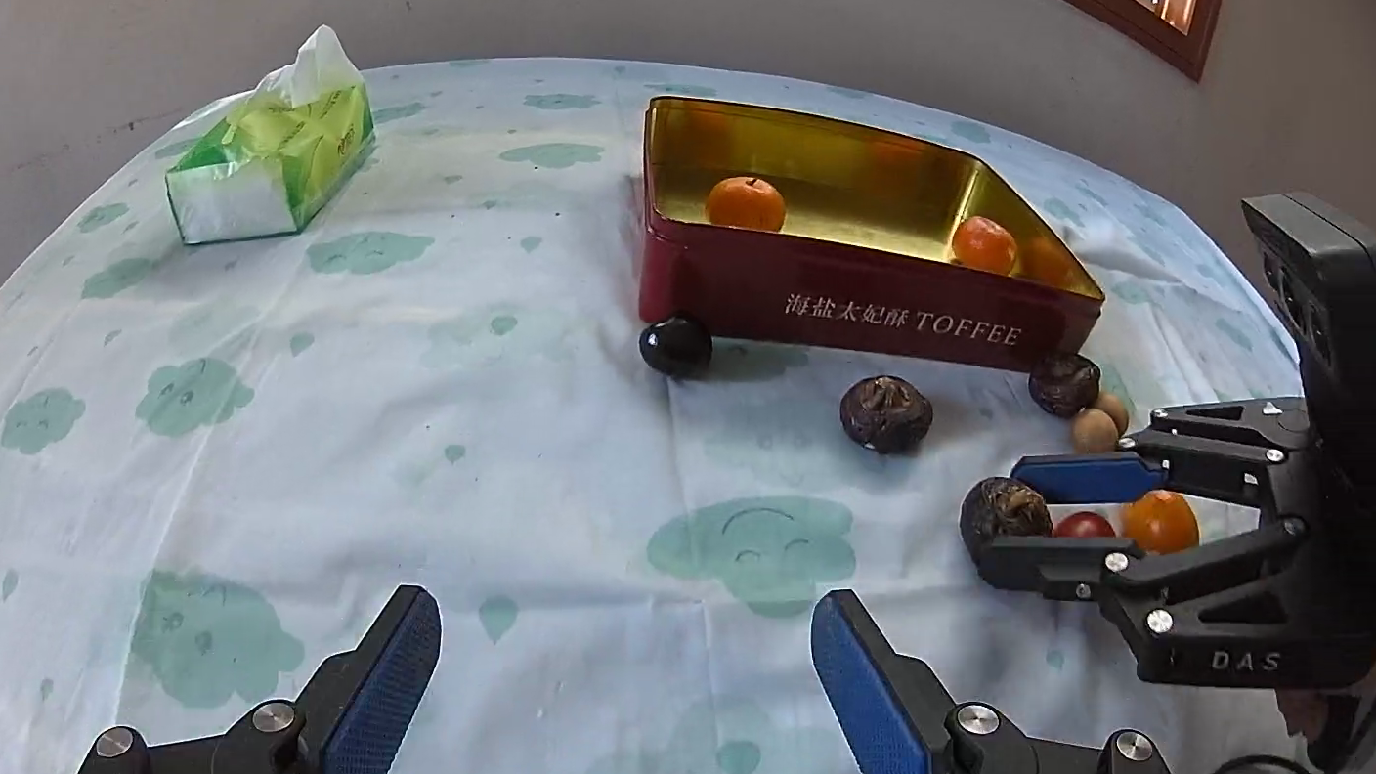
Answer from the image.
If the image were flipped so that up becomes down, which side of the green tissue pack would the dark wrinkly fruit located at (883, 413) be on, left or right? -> Right.
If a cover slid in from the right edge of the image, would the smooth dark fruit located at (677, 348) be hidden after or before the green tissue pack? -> Before.
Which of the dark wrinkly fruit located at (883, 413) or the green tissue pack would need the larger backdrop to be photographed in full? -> The green tissue pack.
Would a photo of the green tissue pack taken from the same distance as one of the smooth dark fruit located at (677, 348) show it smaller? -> No.
